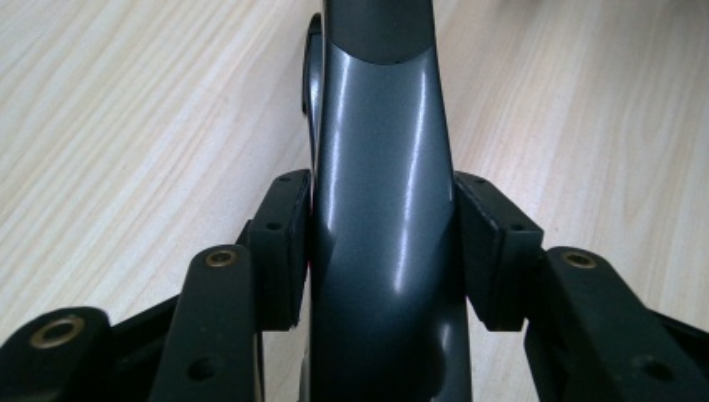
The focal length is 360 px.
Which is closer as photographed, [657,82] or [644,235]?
[644,235]

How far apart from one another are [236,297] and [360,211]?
3.8 cm

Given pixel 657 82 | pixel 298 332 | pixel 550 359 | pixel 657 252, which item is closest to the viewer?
pixel 550 359

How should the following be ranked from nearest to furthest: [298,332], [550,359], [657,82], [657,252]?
[550,359] → [298,332] → [657,252] → [657,82]

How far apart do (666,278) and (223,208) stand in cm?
20.8

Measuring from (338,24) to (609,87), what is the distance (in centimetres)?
17.9

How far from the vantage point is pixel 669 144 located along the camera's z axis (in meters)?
0.191

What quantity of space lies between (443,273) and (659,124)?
187mm

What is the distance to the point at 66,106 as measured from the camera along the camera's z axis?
0.581 feet

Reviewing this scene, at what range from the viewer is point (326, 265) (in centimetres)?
9.0

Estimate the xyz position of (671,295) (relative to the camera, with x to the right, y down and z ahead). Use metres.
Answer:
(0.145, 0.043, 0.165)

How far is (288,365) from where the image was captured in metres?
0.146

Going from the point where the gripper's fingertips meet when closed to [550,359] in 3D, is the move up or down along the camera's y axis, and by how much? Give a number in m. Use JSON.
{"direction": "down", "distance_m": 0.028}

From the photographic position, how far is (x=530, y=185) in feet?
0.586

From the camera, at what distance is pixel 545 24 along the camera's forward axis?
0.214 m

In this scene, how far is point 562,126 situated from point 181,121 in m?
0.196

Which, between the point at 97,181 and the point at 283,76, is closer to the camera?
the point at 97,181

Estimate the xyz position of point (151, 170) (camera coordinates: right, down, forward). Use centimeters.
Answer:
(-9.5, -1.5, 16.9)

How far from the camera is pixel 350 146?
94 mm

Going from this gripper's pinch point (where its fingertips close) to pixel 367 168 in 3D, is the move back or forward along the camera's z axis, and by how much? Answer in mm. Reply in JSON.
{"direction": "back", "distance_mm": 19}

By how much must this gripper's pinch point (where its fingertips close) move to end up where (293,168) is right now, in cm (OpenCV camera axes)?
(-3.9, -1.8, 6.2)

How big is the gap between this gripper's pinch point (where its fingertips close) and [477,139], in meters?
0.097

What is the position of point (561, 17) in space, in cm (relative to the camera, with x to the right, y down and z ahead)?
(12.4, -11.0, 21.6)

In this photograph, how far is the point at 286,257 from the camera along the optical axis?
0.253 feet

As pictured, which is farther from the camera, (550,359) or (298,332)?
(298,332)

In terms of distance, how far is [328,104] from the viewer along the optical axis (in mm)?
97

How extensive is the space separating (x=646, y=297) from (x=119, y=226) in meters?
0.239
